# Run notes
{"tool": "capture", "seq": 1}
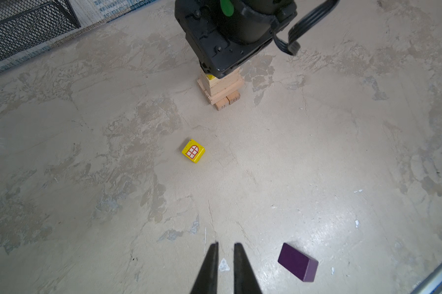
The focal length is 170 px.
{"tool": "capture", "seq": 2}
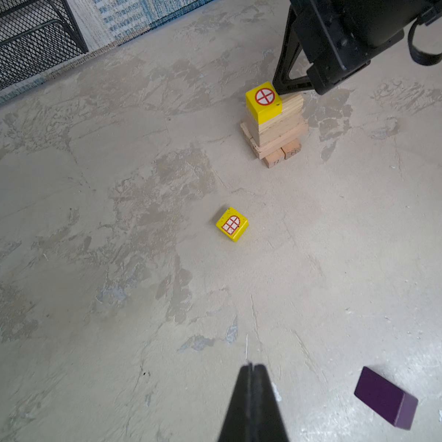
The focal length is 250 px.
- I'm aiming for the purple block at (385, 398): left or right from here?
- right
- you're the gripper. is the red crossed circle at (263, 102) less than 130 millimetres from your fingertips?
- no
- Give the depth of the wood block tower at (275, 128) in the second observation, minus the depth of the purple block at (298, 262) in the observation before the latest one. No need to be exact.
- 54 millimetres
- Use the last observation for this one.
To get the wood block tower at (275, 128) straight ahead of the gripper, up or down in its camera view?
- up
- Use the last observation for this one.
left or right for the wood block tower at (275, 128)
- right
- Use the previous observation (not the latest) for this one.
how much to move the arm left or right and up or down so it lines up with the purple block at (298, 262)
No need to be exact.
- right: 105 millimetres and down: 167 millimetres
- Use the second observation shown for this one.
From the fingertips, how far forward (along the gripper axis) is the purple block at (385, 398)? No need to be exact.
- 75 millimetres
